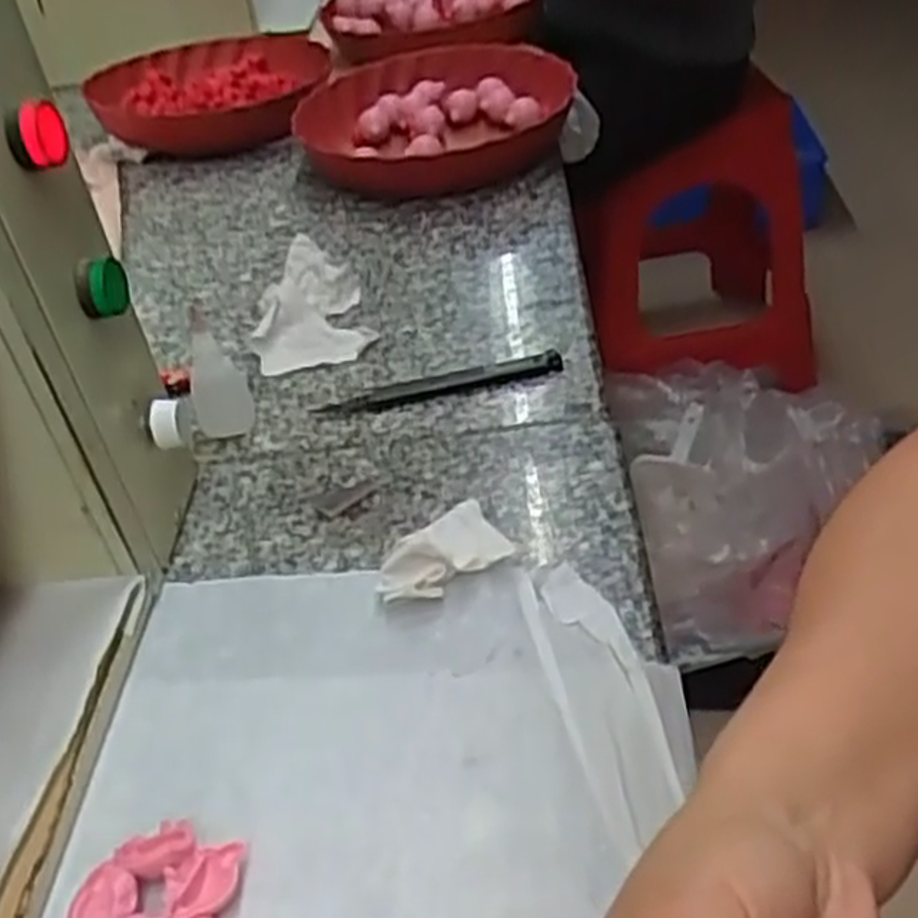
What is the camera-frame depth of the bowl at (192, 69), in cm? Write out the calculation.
Opposite edges: (86, 102), (332, 65)
Actual size parallel to the image plane ≈ 23.2 cm
Apparent size = √((332 - 86)² + (102 - 65)²) = 249 px
Focal length ≈ 1080 px
Distance = focal length · actual size / apparent size = 1080 · 23.2 / 249 = 100.6 cm
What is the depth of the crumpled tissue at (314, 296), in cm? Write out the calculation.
Opposite edges: (301, 233), (301, 370)
Actual size parallel to the image plane ≈ 9.5 cm
Apparent size = 370 - 233 = 137 px
Distance = focal length · actual size / apparent size = 1080 · 9.5 / 137 = 74.9 cm
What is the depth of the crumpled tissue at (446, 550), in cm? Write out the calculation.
Opposite edges: (382, 601), (500, 531)
Actual size parallel to the image plane ≈ 6.8 cm
Apparent size = √((500 - 382)² + (601 - 531)²) = 137 px
Distance = focal length · actual size / apparent size = 1080 · 6.8 / 137 = 53.6 cm
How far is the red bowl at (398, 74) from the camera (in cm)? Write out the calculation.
Opposite edges: (292, 133), (574, 95)
Actual size parallel to the image plane ≈ 24.1 cm
Apparent size = √((574 - 292)² + (133 - 95)²) = 285 px
Distance = focal length · actual size / apparent size = 1080 · 24.1 / 285 = 91.3 cm
